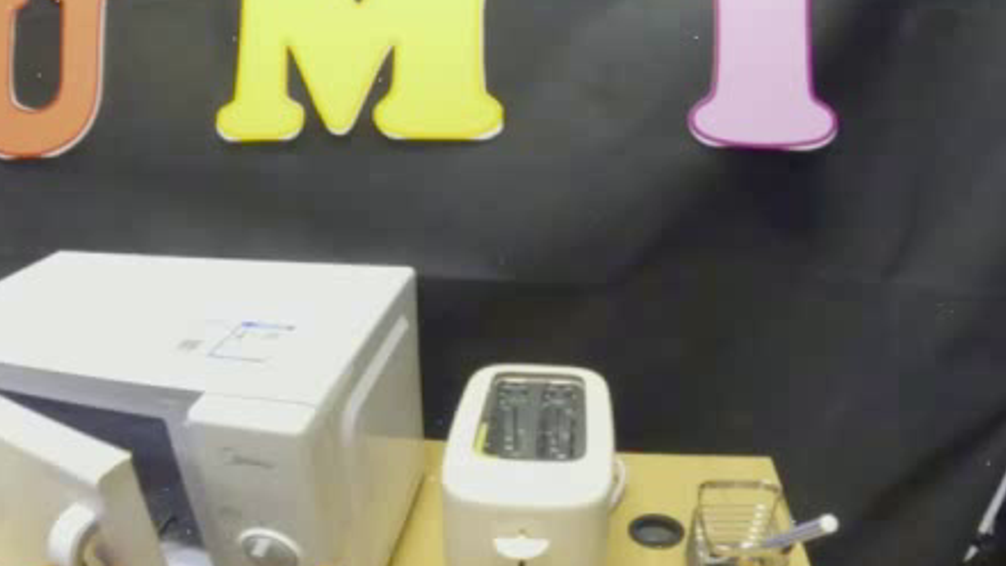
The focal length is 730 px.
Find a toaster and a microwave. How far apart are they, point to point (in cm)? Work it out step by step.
Toaster: at (532, 473), depth ~ 49.8 cm
Microwave: at (229, 366), depth ~ 45.9 cm
Gap across the image ~ 22.2 cm
Depth gap = 49.8 - 45.9 = 3.9 cm
Distance = sqrt(gap across the image**2 + depth gap**2) = sqrt(22.2**2 + 3.9**2) = 22.5 cm
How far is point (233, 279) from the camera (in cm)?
62.3
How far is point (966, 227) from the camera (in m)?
0.730
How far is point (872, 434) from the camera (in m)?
0.831
